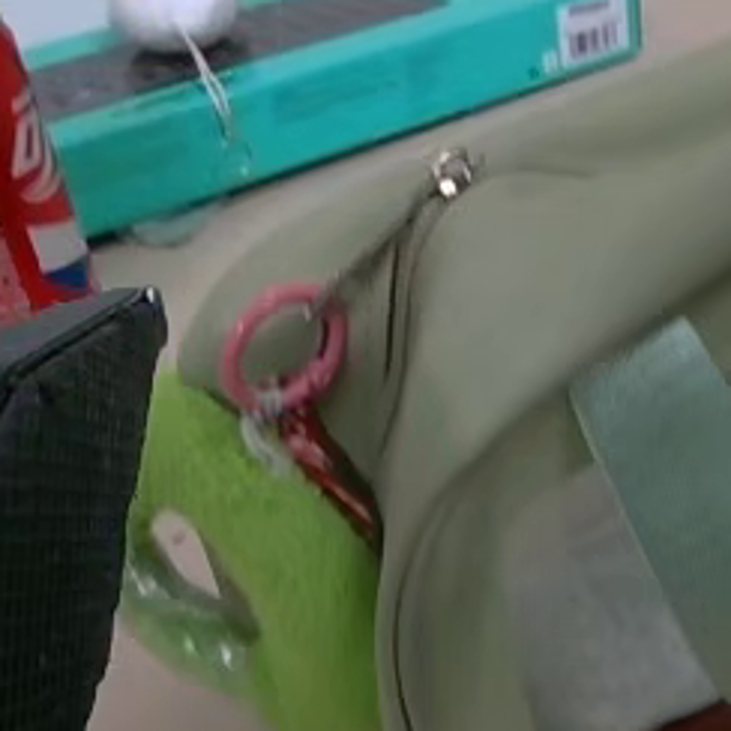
How broad is the pink clip? Measure in metres. 0.021 meters or so.
